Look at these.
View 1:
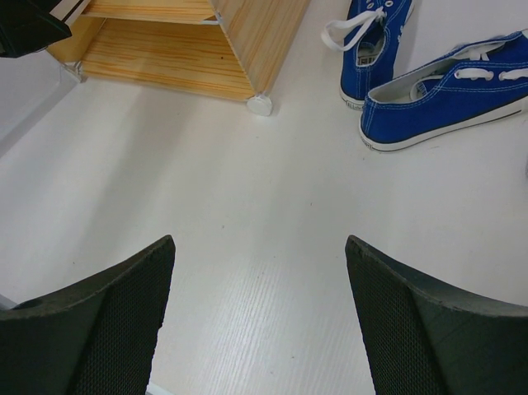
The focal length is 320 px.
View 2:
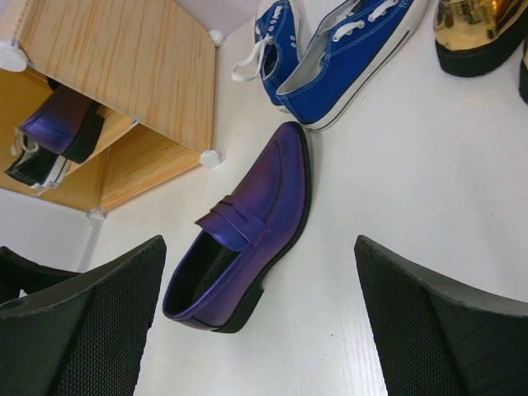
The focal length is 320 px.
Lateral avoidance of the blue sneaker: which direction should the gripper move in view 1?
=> Left
